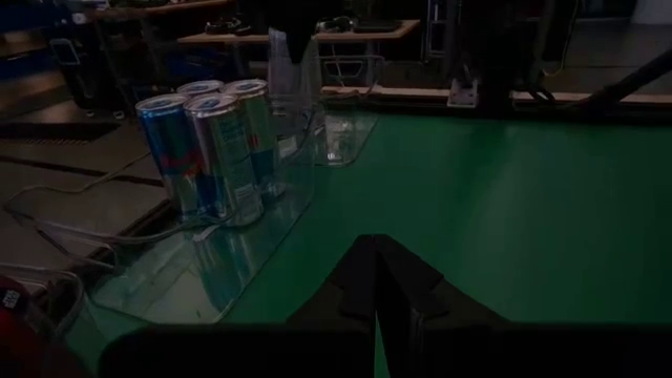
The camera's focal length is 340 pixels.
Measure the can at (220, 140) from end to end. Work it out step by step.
True size: about 14.1 cm
Edges: (208, 94), (243, 224)
Apparent size = sqrt((243 - 208)^2 + (224 - 94)^2) = 135 px
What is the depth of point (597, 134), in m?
0.519
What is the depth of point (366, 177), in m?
0.457
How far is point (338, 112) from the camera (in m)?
0.676
